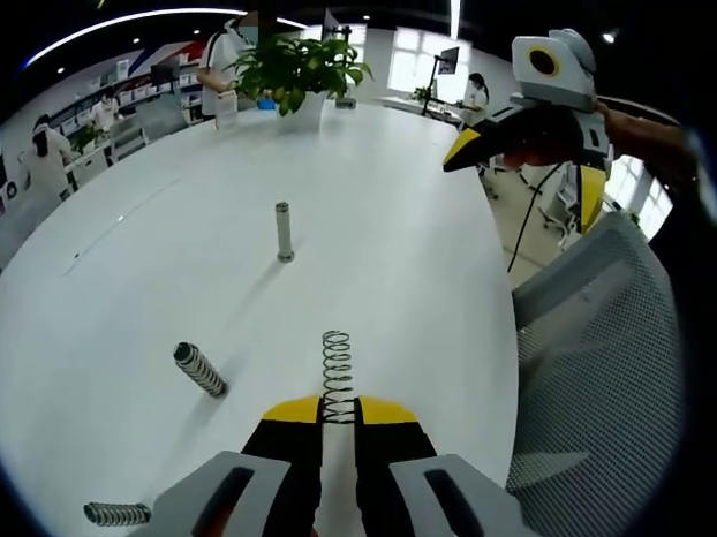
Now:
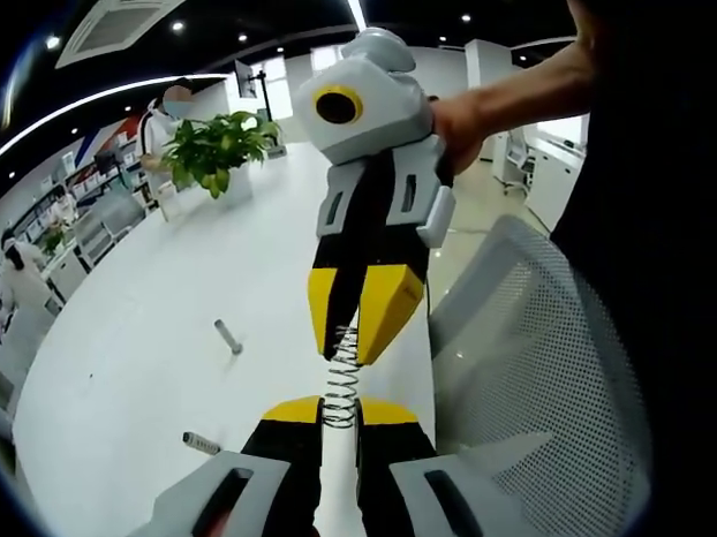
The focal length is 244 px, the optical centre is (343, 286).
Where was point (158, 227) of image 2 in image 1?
[206, 132]
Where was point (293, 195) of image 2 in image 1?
[364, 139]
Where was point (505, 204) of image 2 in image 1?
[544, 237]
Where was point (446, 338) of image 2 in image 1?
[524, 317]
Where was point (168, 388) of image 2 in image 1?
[170, 283]
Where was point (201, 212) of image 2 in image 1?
[257, 129]
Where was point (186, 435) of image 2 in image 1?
[184, 347]
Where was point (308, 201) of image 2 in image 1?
[381, 147]
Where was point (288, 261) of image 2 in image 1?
[361, 187]
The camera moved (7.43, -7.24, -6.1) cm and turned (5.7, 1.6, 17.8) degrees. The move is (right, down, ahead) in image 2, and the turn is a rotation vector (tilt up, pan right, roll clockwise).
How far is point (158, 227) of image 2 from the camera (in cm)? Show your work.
Same point in image 1: (206, 132)
Lens distortion: too large to triangulate
Depth ≈ 73.7 cm
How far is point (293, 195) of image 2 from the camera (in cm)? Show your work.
Same point in image 1: (364, 139)
Lens distortion: too large to triangulate
Depth ≈ 69.3 cm
